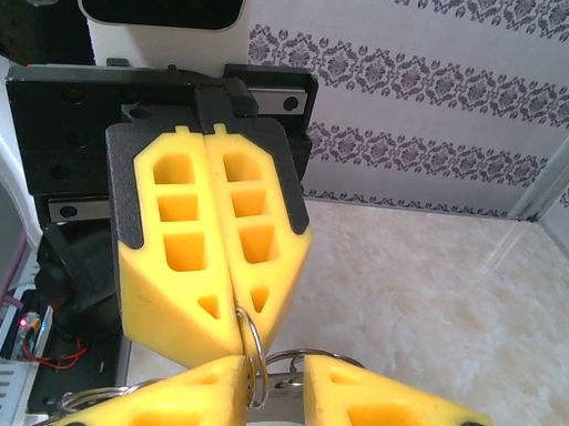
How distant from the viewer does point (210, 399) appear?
7.1 cm

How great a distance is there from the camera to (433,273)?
0.65 meters

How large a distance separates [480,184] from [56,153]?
838mm

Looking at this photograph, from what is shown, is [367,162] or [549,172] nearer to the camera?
[367,162]

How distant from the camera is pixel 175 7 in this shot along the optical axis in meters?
0.12

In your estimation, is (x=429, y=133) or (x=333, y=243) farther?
(x=429, y=133)

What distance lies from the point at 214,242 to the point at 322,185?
690 mm

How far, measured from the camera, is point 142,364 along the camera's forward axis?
43.6 centimetres

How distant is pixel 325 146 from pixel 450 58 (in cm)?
23.2

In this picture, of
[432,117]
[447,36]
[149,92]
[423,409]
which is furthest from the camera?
[432,117]

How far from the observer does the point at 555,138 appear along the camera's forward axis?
788mm

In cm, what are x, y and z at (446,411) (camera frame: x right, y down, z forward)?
(2.5, 3.1, 6.8)

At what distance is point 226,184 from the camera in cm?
11.7

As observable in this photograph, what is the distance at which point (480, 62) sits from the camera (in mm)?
669

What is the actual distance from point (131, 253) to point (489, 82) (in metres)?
0.73

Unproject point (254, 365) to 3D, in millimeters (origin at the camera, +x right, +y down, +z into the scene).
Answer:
(-7, 34, 98)

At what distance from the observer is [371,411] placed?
71mm

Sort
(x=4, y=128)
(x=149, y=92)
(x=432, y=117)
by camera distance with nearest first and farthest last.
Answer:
(x=149, y=92), (x=4, y=128), (x=432, y=117)

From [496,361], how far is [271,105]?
1.726ft

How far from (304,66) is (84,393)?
497 mm

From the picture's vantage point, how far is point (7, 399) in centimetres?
38.0

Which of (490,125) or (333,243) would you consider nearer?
(333,243)

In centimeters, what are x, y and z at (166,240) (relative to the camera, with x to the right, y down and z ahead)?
(-2.8, 0.7, 10.5)
